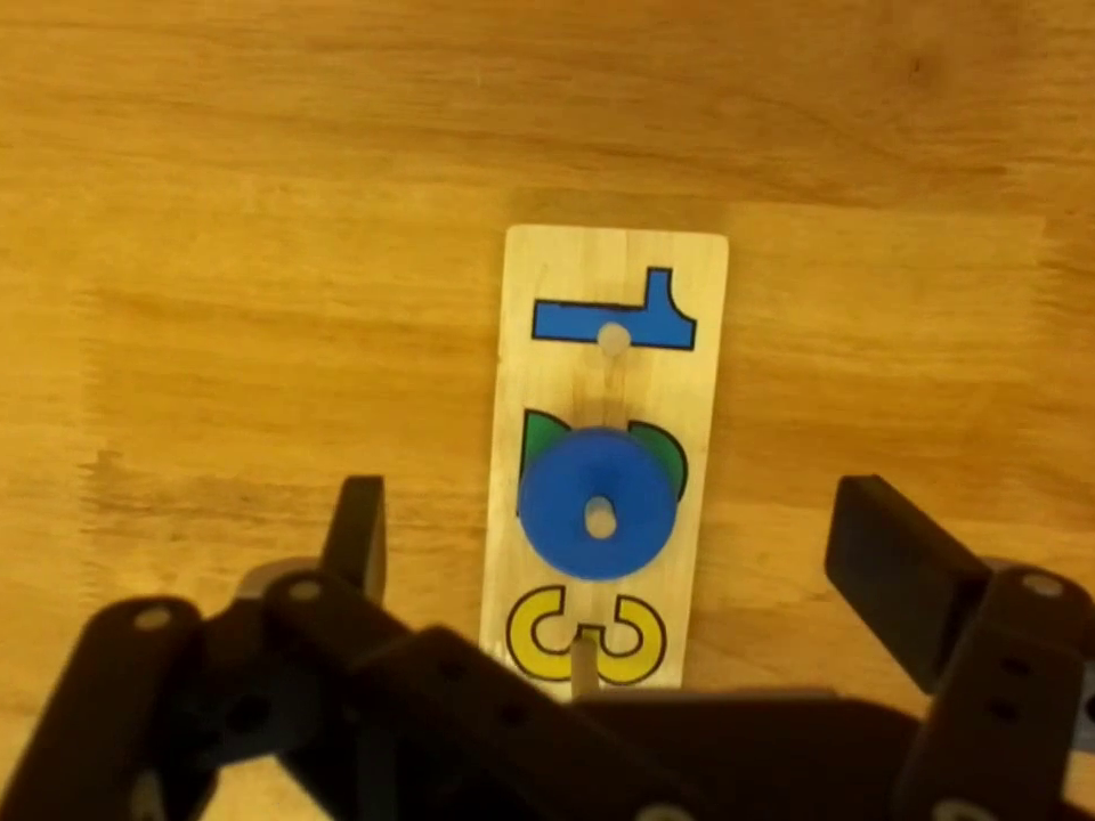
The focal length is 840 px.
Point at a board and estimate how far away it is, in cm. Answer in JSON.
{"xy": [611, 289], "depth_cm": 20.9}
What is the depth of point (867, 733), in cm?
9.0
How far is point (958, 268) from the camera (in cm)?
20.1
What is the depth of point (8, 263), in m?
0.23
